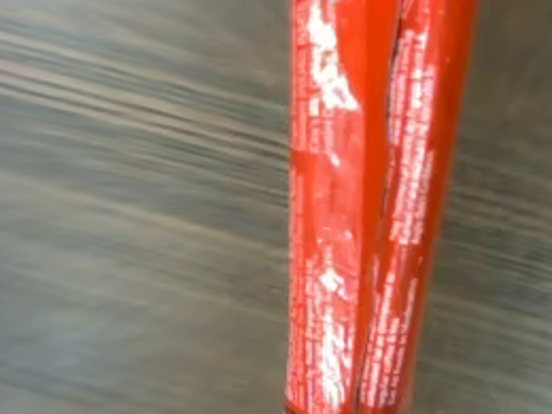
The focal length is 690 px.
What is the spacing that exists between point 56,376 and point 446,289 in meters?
0.079

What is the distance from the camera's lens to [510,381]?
122 mm

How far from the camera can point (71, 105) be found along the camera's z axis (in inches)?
4.83

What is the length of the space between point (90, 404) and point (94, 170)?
0.049 m

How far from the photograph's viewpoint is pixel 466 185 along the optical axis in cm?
11.3

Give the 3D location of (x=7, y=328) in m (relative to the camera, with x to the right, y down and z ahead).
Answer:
(-0.051, 0.023, 0.140)

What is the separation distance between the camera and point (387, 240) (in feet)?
0.304

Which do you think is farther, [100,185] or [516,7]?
[100,185]

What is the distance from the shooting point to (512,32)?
104 millimetres

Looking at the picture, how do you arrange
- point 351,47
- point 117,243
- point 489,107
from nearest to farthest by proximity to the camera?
point 351,47, point 489,107, point 117,243

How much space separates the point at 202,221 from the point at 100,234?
0.064 feet

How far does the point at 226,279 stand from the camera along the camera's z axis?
12.7 centimetres

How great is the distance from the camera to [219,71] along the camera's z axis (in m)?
0.116

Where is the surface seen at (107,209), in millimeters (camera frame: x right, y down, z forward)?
(-30, 0, 128)

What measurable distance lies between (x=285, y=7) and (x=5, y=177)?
0.059 meters

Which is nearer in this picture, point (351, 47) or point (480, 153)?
point (351, 47)

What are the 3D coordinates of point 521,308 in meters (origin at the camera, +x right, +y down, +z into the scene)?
(0.043, 0.018, 0.117)

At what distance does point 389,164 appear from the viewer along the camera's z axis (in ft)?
0.298

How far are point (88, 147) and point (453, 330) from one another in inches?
2.84

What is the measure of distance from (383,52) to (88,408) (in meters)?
0.096

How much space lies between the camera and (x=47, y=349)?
139 mm

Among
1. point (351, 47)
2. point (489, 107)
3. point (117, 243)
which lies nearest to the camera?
point (351, 47)
